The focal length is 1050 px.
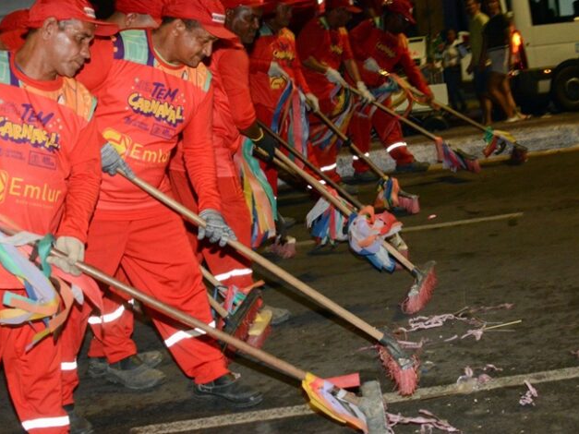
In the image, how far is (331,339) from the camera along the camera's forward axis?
243 inches

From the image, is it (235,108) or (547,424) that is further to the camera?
(235,108)

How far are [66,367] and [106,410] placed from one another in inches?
16.9

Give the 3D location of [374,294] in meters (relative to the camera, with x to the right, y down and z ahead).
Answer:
(0.57, 0.52, 7.10)

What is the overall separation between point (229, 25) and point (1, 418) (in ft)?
8.98

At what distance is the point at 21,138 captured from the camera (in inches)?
167

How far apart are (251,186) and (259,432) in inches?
91.6

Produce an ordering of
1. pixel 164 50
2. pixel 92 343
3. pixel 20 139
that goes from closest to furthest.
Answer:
pixel 20 139 → pixel 164 50 → pixel 92 343

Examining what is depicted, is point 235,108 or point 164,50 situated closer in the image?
point 164,50

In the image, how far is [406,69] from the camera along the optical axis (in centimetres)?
1277

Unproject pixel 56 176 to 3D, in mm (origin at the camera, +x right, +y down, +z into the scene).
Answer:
(-979, -169, 4405)

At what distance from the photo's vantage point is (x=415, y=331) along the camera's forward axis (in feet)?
20.0

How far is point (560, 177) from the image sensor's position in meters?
10.7

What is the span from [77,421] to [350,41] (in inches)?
319

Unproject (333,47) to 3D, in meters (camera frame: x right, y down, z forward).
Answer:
(0.49, -1.87, 11.61)

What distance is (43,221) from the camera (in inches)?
174

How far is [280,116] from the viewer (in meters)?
9.10

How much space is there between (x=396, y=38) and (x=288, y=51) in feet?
11.1

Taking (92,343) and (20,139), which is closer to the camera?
(20,139)

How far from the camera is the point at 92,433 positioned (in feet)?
16.9

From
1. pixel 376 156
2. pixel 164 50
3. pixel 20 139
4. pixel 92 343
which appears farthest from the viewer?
pixel 376 156

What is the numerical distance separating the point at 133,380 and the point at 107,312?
1.31 ft

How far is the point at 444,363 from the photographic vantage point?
5465mm
